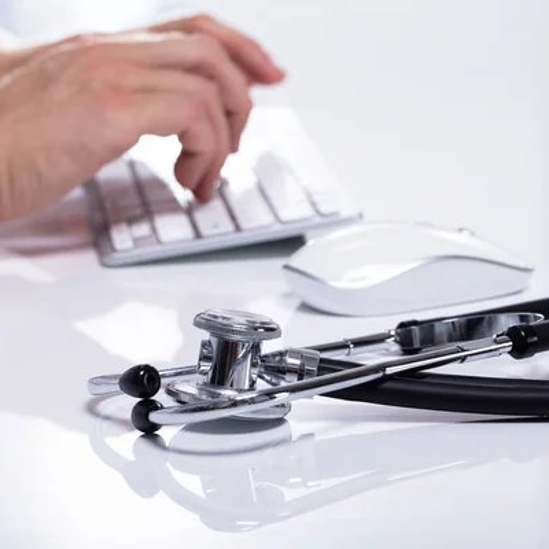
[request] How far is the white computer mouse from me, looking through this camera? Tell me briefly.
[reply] Around 79 centimetres.
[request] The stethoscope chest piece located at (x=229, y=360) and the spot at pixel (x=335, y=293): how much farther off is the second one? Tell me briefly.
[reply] Depth difference is 13 centimetres.
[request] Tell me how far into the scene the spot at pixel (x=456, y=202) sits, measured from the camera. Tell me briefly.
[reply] The camera is 95 centimetres from the spot at pixel (x=456, y=202).
